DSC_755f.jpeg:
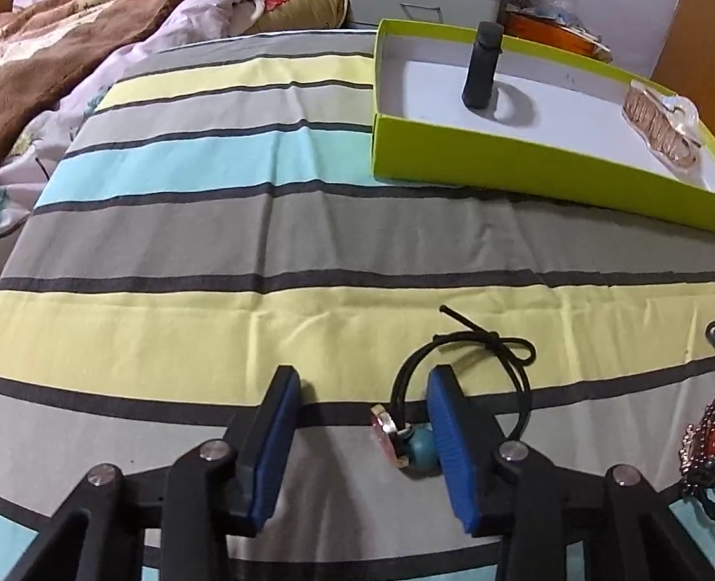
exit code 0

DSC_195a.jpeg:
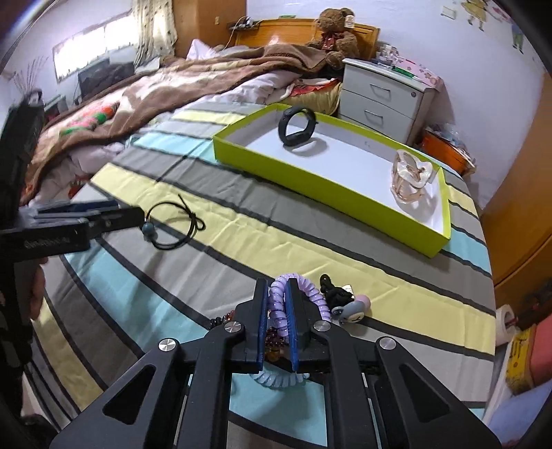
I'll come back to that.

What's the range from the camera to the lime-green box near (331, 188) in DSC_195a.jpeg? It's roughly 186 mm from the lens.
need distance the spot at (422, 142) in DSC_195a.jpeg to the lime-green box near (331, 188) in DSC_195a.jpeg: It's about 1062 mm.
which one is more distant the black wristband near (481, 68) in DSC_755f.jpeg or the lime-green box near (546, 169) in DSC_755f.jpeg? The black wristband is farther.
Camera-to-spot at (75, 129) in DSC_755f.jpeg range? Depth: 332 mm.
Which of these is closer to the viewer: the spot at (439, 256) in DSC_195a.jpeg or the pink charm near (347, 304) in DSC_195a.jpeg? It's the pink charm near (347, 304) in DSC_195a.jpeg.
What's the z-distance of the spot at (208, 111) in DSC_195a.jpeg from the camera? It's about 361 mm away.
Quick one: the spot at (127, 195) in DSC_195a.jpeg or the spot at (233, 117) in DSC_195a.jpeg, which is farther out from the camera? It's the spot at (233, 117) in DSC_195a.jpeg.
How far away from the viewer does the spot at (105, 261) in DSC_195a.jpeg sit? It's about 159 mm away.
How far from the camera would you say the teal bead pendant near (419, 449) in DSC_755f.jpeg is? It's about 108 mm away.
